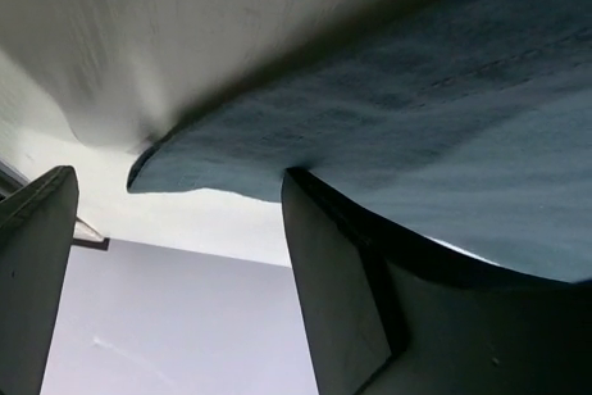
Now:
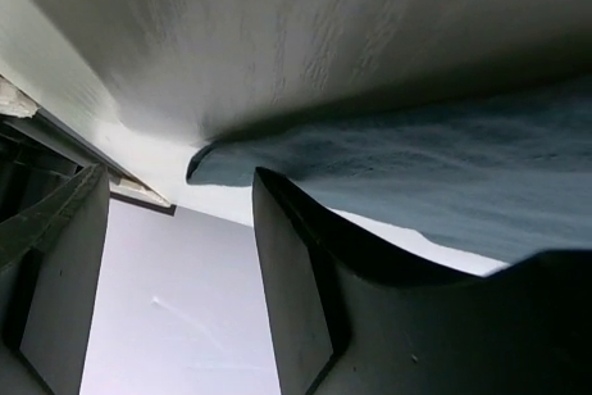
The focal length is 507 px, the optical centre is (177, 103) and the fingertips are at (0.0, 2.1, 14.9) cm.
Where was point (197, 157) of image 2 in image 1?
[138, 164]
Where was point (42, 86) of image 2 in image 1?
out of view
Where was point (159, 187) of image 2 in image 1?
[90, 217]
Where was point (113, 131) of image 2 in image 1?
[37, 148]
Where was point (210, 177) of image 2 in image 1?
[151, 186]
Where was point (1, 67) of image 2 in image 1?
out of view
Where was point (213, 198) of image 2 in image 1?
[152, 217]
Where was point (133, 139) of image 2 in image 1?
[62, 154]
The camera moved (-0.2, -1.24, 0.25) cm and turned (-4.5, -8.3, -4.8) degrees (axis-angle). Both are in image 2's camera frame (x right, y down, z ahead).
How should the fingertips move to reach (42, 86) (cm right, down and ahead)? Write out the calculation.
Same point in image 1: out of view, so can't triangulate
Depth ≈ 13.8 cm
Right of the camera = (x - centre x) × depth / focal length = (42 - 177) × 13.8 / 507 = -3.7 cm
Down from the camera = (y - centre y) × depth / focal length = (86 - 103) × 13.8 / 507 = -0.5 cm
From the fingertips = (right, down, depth) - fingertips = (-3.7, -0.5, 13.8) - (0.0, 2.1, 14.9) = (-3.7, -2.6, -1.1) cm
Between the fingers? no
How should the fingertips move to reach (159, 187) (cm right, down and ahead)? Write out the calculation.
Same point in image 1: (90, 217)
Lens distortion: small
Corrected for the turn = (90, 217) rotated by (4.5, 8.3, 4.8) degrees = (158, 170)
Parallax in y = 170 - 187 = -17 px
Pixels from centre = 170 - 103 = 67 px
Depth = (focal length × move down - pixels from centre × move ahead) / parallax = (507 × (-1.24) - 67 × 0.25) / (-17) = (-628.68 - 16.75) / (-17) = -645.43 / (-17) = 38.0 cm
Right of the camera = (x - centre x) × depth / focal length = (159 - 177) × 38.0 / 507 = -1.3 cm
Down from the camera = (y - centre y) × depth / focal length = (187 - 103) × 38.0 / 507 = 6.3 cm
From the fingertips = (right, down, depth) - fingertips = (-1.3, 6.3, 38.0) - (0.0, 2.1, 14.9) = (-1.3, 4.2, 23.1) cm
Between the fingers? no
